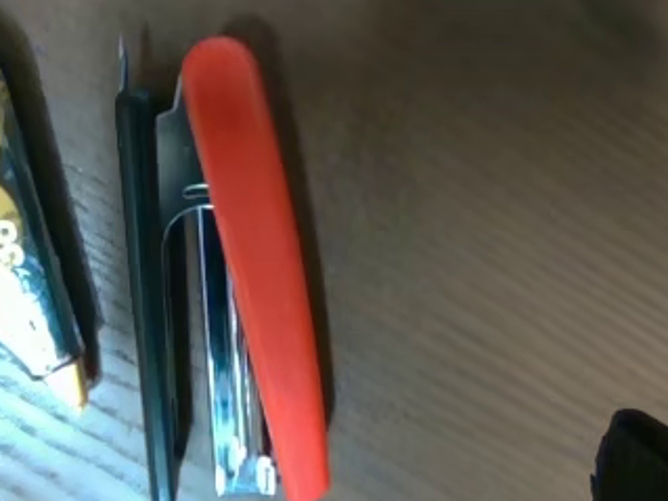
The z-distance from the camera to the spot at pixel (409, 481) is 7.1 in.
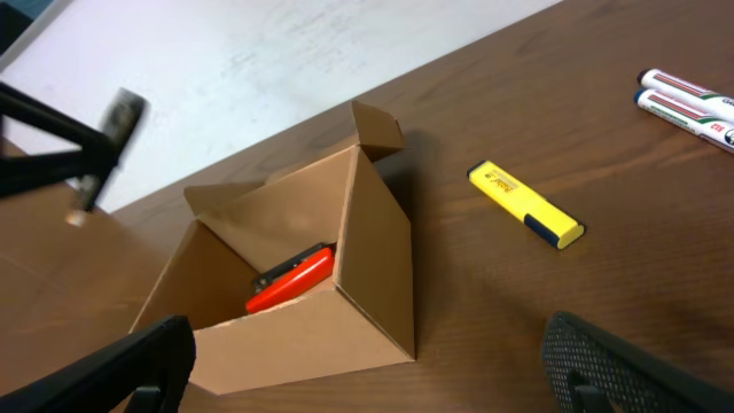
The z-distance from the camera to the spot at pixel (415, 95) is 20.7 in.
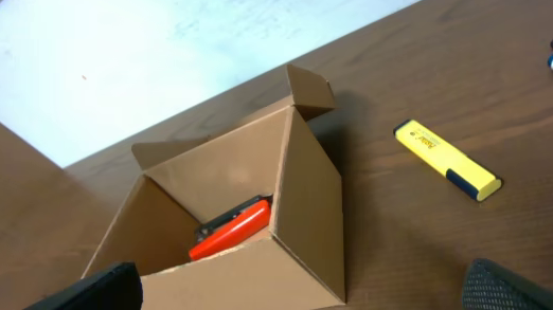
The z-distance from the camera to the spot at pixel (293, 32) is 23.7 in.
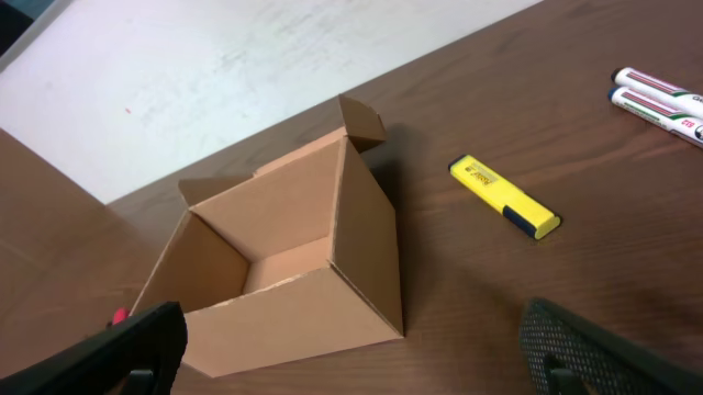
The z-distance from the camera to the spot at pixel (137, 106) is 28.5 in.
